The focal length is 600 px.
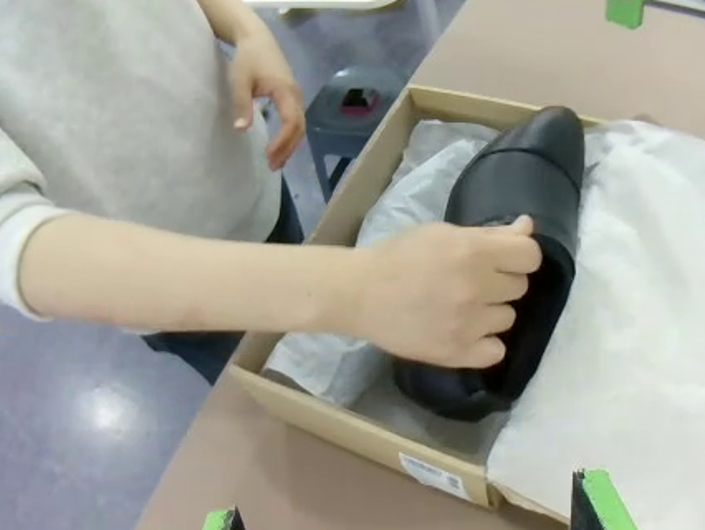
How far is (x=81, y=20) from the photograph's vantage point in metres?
0.485

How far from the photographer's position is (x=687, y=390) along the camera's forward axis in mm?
410

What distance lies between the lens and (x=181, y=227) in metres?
0.661

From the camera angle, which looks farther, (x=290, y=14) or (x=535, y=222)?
(x=290, y=14)

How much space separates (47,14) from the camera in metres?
0.456

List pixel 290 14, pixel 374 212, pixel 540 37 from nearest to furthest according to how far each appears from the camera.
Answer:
pixel 374 212
pixel 540 37
pixel 290 14

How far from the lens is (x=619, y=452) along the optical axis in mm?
377

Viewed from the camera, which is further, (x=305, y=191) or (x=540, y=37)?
(x=305, y=191)

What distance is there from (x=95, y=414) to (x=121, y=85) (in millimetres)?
1522

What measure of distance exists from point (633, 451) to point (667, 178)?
0.759 ft

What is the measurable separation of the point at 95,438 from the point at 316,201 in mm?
1041

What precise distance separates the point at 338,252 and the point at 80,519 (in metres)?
1.662

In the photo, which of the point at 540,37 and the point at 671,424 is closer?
the point at 671,424

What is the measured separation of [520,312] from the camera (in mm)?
415

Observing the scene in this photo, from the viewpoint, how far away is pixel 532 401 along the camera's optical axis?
1.236 feet

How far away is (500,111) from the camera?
1.813ft

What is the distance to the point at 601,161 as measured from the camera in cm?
47.2

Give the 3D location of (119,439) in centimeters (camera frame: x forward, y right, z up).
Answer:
(170.7, -72.4, -52.4)

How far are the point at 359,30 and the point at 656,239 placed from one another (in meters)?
2.211

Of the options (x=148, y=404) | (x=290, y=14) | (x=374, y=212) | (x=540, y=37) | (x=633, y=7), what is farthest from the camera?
(x=290, y=14)

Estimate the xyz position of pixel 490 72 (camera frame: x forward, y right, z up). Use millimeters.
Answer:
(748, 177, 255)

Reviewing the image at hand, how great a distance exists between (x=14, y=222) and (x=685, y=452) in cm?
53.2

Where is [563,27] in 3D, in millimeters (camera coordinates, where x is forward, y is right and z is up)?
(769, 290, 340)
